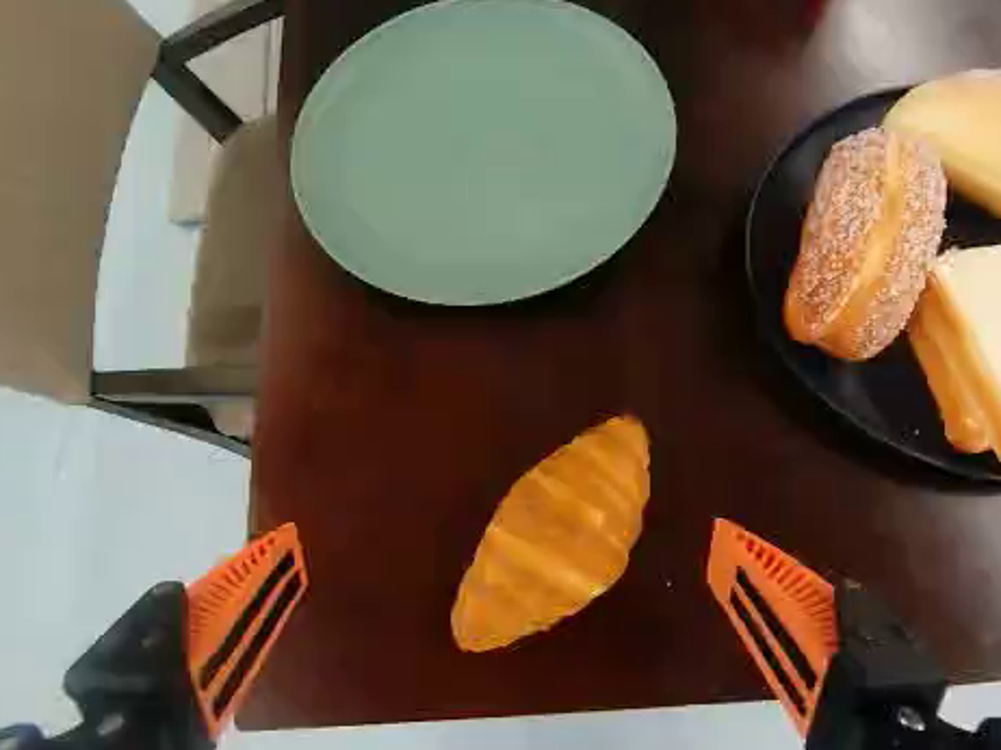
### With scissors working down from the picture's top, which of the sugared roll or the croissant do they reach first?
the sugared roll

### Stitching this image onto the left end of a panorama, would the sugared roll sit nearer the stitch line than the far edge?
yes

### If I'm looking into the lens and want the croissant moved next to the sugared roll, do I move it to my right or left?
left

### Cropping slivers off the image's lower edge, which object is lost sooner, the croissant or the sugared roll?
the croissant

